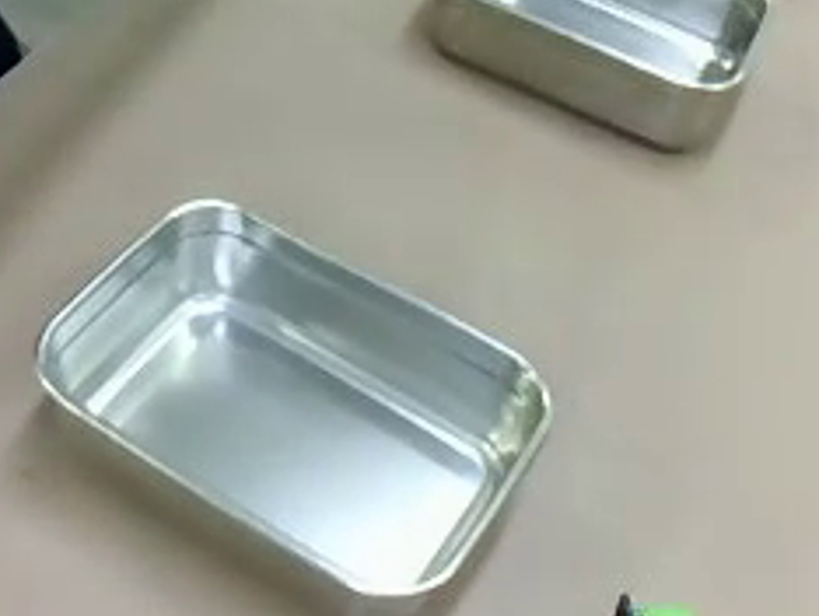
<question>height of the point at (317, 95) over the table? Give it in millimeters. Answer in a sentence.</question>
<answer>The point at (317, 95) is 0mm above the table.</answer>
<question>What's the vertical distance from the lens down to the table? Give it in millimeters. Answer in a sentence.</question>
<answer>The camera is 444mm above the table.</answer>
